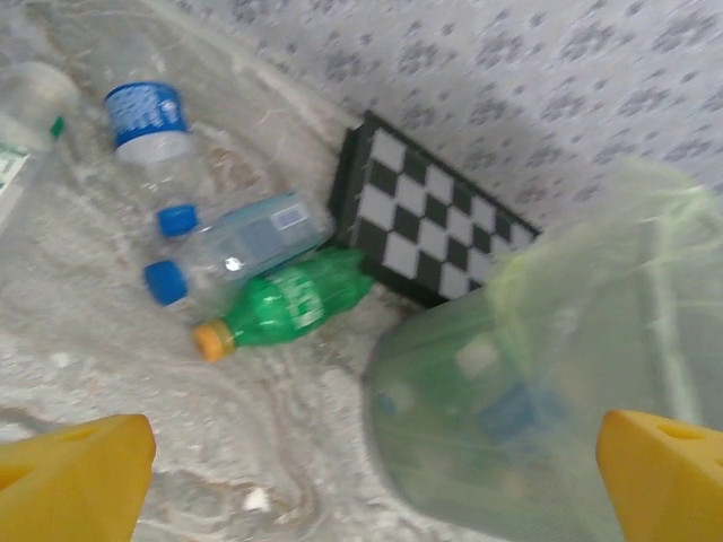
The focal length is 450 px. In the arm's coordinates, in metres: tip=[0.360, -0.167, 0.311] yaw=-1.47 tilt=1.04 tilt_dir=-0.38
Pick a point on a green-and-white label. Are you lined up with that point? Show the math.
Green-and-white label: pixel (305, 304)
Spot straight below the gripper: (114, 459)
Error right in the image ≈ 0.103 m
Error up in the image ≈ 0.117 m
Image right, in the arm's axes = (cos(yaw), sin(yaw)) = (cos(-1.47), sin(-1.47)) = (0.101, -0.995)
Image up, in the arm's axes = (-sin(yaw), cos(yaw)) = (0.995, 0.101)
Move = error right × image right + error up × image up = 0.103 × (0.101, -0.995) + 0.117 × (0.995, 0.101) = (0.127, -0.091) m
Goal = tip + move = (0.360, -0.167) + (0.127, -0.091) = (0.487, -0.258) m
Distance to move = √(0.127² + (-0.091)²) = 0.156 m
Lined up (within 0.02 m)? 0.156 ≥ 0.02, so no
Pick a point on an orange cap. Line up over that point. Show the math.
Orange cap: pixel (211, 335)
Spot straight below the gripper: (114, 459)
Error right in the image ≈ 0.040 m
Error up in the image ≈ 0.085 m
Image right, in the arm's axes = (cos(yaw), sin(yaw)) = (cos(-1.47), sin(-1.47)) = (0.101, -0.995)
Image up, in the arm's axes = (-sin(yaw), cos(yaw)) = (0.995, 0.101)
Move = error right × image right + error up × image up = 0.040 × (0.101, -0.995) + 0.085 × (0.995, 0.101) = (0.089, -0.031) m
Goal = tip + move = (0.360, -0.167) + (0.089, -0.031) = (0.449, -0.198) m
Distance to move = √(0.089² + (-0.031)²) = 0.094 m
Lined up to begin with (within 0.02 m)? 0.094 ≥ 0.02, so no
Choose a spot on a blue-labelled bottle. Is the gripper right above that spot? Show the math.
Blue-labelled bottle: pixel (275, 230)
Spot straight below the gripper: (114, 459)
Error right in the image ≈ 0.071 m
Error up in the image ≈ 0.175 m
Image right, in the arm's axes = (cos(yaw), sin(yaw)) = (cos(-1.47), sin(-1.47)) = (0.101, -0.995)
Image up, in the arm's axes = (-sin(yaw), cos(yaw)) = (0.995, 0.101)
Move = error right × image right + error up × image up = 0.071 × (0.101, -0.995) + 0.175 × (0.995, 0.101) = (0.181, -0.053) m
Goal = tip + move = (0.360, -0.167) + (0.181, -0.053) = (0.541, -0.220) m
Distance to move = √(0.181² + (-0.053)²) = 0.189 m
Lined up (within 0.02 m)? 0.189 ≥ 0.02, so no
